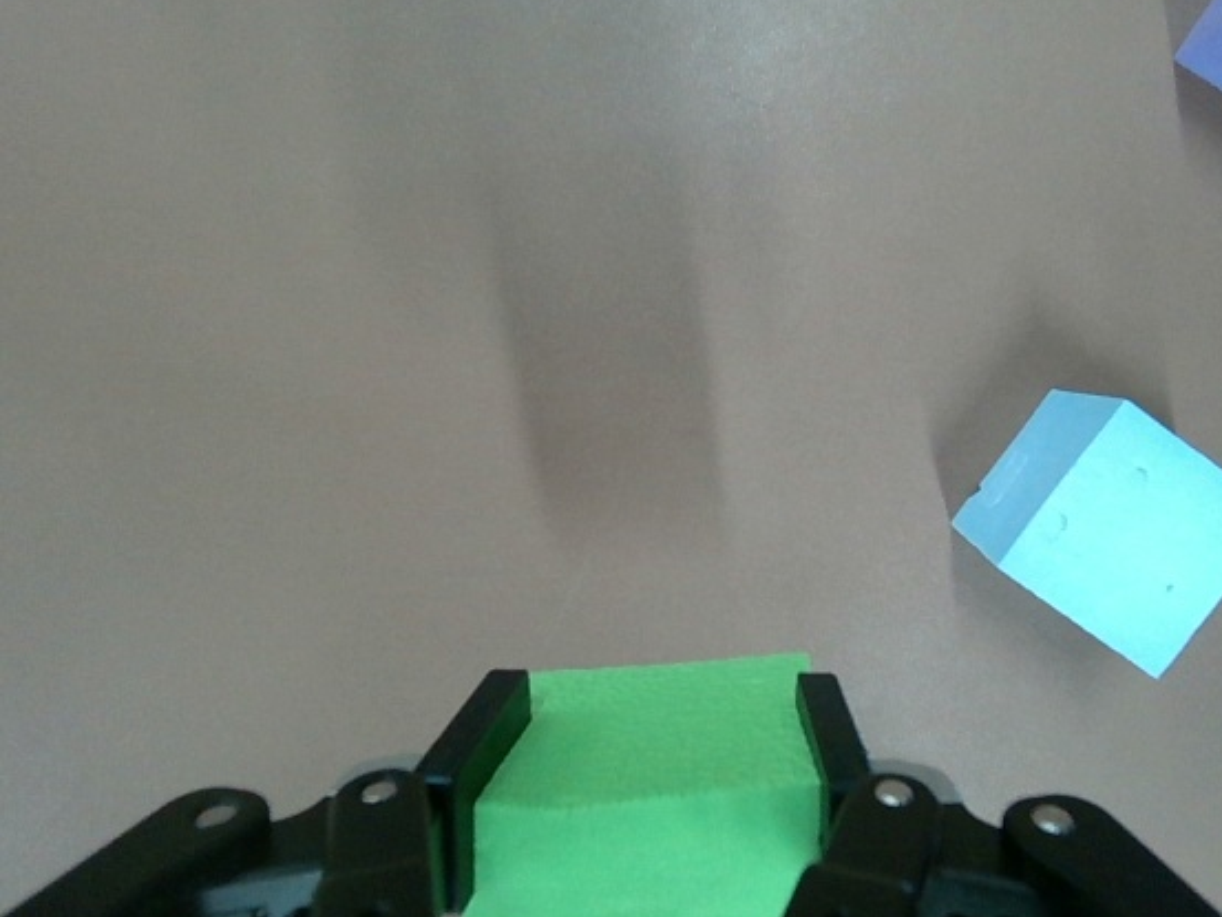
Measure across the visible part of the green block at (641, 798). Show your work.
True span ≈ 5.2 cm
Edge pixels: (478, 798), (827, 798)
Span in pixels = 827 - 478 = 349 px
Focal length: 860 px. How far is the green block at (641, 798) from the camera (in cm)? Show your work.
Distance = focal length × true span / span in pixels = 860 × 5.2 / 349 = 12.8 cm
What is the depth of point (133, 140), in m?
0.310
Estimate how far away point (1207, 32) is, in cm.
27.7
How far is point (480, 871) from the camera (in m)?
0.127
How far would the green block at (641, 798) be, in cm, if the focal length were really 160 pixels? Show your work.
Distance = focal length × true span / span in pixels = 160 × 5.2 / 349 = 2.4 cm
